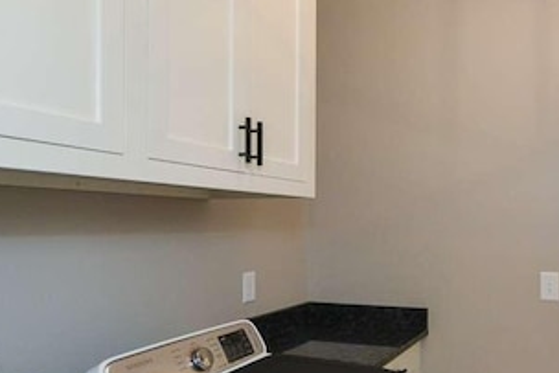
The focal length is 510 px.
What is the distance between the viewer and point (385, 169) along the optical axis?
2420mm

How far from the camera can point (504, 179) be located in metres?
2.12

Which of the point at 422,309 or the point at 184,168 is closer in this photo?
the point at 184,168

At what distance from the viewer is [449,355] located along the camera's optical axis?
220cm

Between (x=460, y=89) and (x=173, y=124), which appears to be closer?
(x=173, y=124)

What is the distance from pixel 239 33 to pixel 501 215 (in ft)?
4.47

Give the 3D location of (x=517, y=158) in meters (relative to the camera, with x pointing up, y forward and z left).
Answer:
(0.13, 2.10, -1.05)

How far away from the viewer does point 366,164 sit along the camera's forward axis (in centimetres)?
247

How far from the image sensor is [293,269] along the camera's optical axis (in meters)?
2.48

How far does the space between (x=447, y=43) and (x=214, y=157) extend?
1.42 meters

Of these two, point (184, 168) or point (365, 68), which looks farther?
point (365, 68)

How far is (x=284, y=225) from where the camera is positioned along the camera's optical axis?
2.43 metres

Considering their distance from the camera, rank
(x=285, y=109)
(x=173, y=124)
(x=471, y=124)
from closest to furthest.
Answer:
(x=173, y=124) → (x=285, y=109) → (x=471, y=124)

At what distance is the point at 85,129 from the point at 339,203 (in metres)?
1.60

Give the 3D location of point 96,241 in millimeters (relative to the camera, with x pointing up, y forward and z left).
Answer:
(-158, 1571, 480)

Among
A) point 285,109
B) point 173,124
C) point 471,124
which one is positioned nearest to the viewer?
point 173,124

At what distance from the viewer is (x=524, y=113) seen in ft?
6.85

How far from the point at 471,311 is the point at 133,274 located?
140 cm

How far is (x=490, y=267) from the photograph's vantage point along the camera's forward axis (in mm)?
2136

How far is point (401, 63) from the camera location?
2405 mm

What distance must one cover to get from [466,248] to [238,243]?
995mm

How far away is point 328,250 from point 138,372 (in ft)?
4.49

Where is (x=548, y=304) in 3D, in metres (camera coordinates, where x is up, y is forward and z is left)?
(-0.50, 1.99, -1.15)
